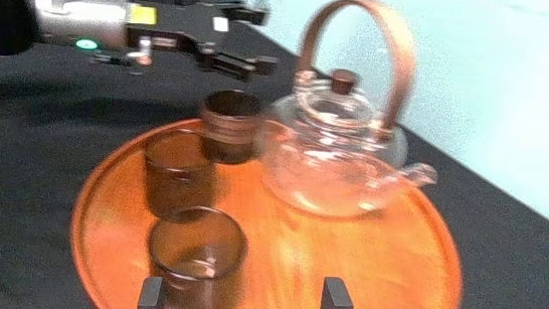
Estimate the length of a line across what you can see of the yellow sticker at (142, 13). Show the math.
True size ~ 2.5 cm
Edges: (131, 13), (156, 15)
Size in the image = sqrt((156 - 131)**2 + (15 - 13)**2) = 25 px
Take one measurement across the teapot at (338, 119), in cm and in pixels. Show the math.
True size ~ 18.9 cm
Edges: (319, 10), (356, 214)
Size in the image = sqrt((356 - 319)**2 + (214 - 10)**2) = 207 px
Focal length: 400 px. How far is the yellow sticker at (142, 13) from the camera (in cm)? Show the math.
Distance from the camera = focal length * true size / size in the image = 400 * 2.5 / 25 = 40.0 cm
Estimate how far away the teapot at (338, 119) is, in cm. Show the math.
Distance from the camera = focal length * true size / size in the image = 400 * 18.9 / 207 = 36.5 cm
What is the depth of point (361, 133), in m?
0.34
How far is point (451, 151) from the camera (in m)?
0.50
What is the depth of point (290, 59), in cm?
71.7
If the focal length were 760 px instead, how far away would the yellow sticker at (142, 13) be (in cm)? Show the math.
Distance from the camera = focal length * true size / size in the image = 760 * 2.5 / 25 = 76.0 cm
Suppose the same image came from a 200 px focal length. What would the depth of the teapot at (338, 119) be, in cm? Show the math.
Distance from the camera = focal length * true size / size in the image = 200 * 18.9 / 207 = 18.3 cm
